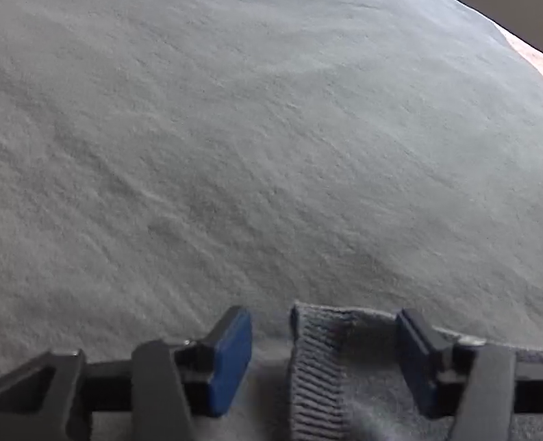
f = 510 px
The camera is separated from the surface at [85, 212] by 0.169 m.
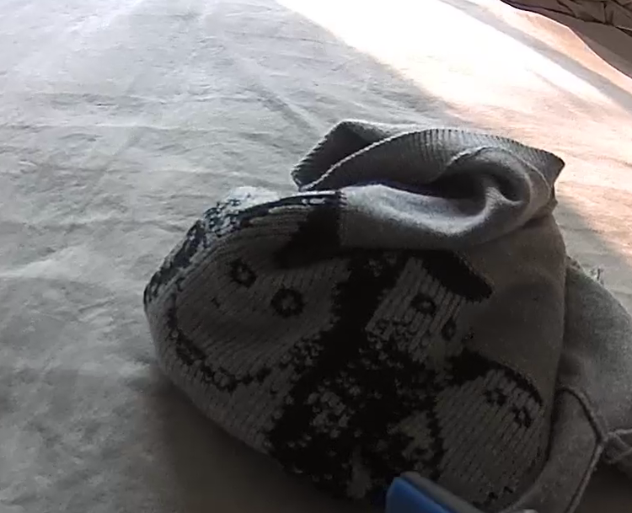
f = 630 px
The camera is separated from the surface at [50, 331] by 0.270 m.
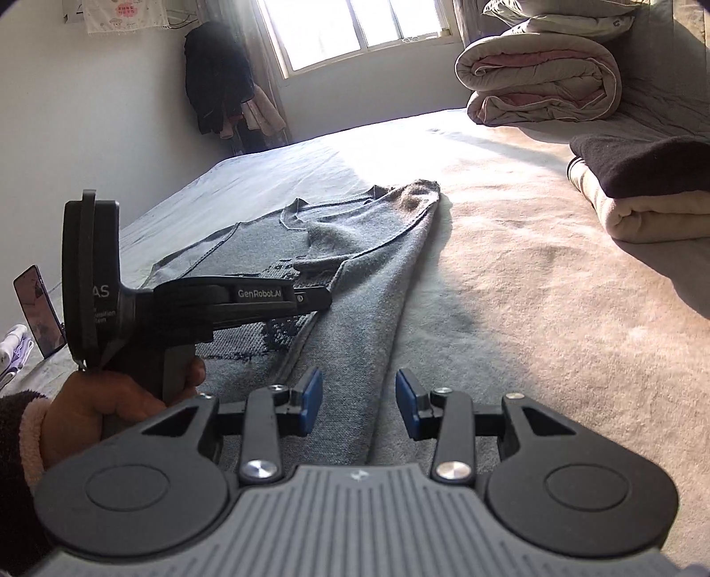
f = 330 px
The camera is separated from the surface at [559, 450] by 0.056 m.
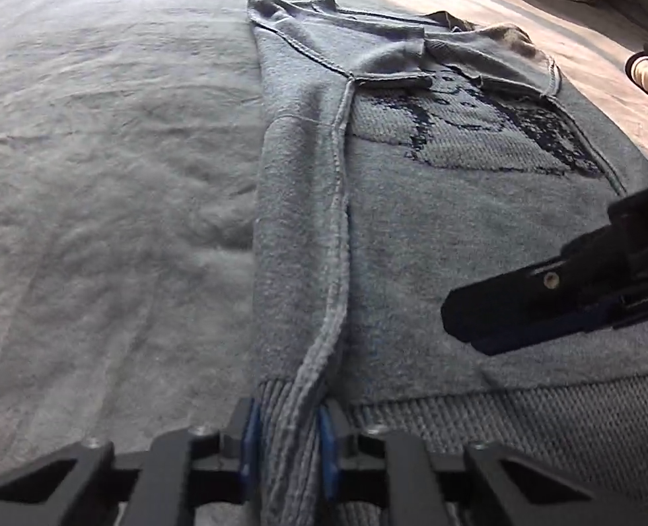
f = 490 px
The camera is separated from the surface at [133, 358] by 0.169 m.
